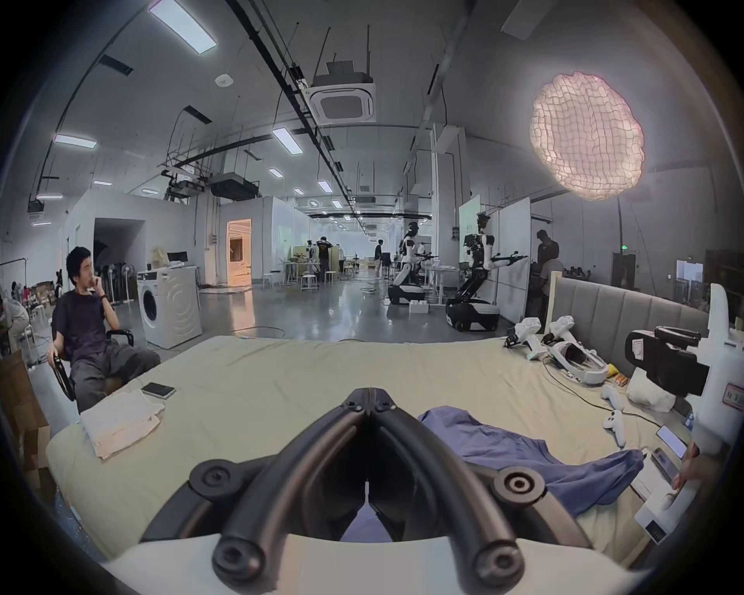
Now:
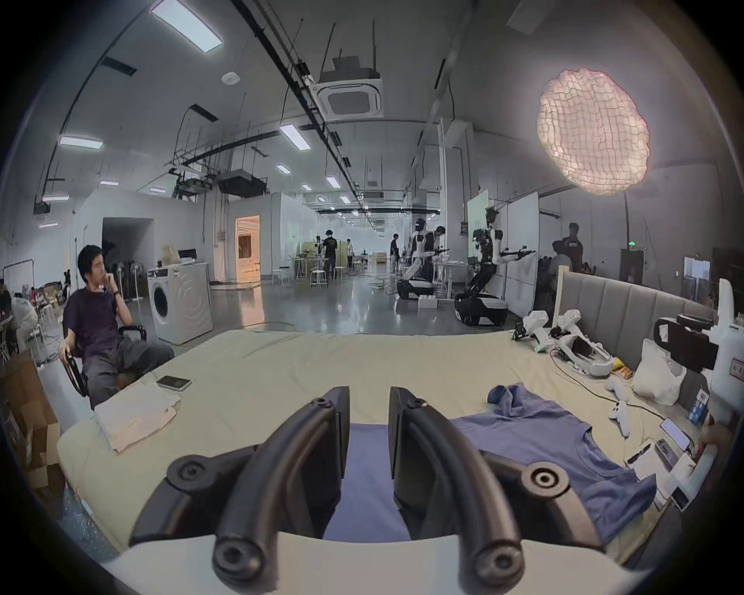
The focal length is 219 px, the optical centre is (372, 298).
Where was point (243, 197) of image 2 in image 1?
[235, 200]
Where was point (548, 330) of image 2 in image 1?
[540, 337]
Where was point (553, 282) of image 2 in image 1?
[545, 287]
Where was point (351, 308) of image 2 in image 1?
[342, 313]
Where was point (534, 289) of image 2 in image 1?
[526, 294]
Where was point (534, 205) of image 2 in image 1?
[525, 211]
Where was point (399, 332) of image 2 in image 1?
[390, 338]
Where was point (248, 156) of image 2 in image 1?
[240, 159]
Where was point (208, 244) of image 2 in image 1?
[199, 247]
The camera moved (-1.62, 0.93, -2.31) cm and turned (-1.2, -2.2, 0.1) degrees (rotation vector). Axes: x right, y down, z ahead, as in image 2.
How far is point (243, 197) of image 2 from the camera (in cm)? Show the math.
Match in image 1: (235, 200)
Lens distortion: too large to triangulate
Depth ≈ 626.2 cm
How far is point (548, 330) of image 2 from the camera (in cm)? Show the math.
Match in image 1: (540, 337)
Lens distortion: too large to triangulate
Depth ≈ 97.4 cm
